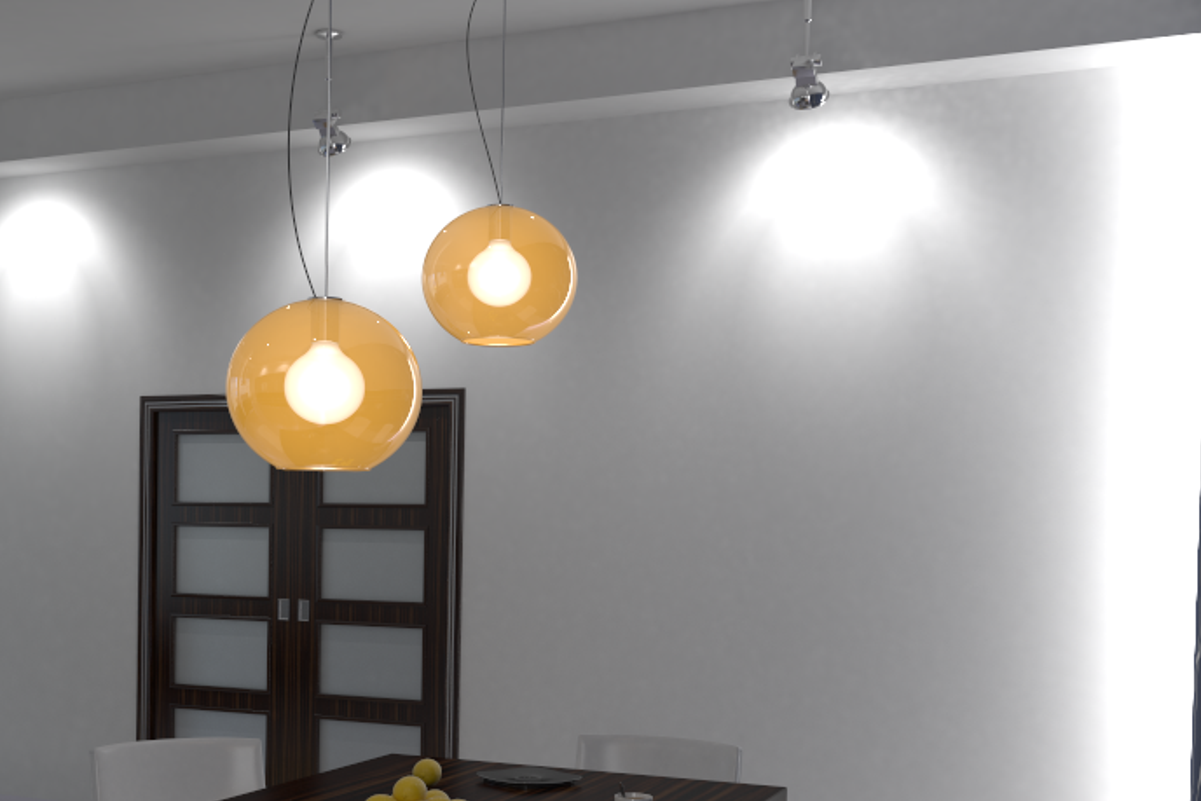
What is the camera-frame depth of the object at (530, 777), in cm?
395.0
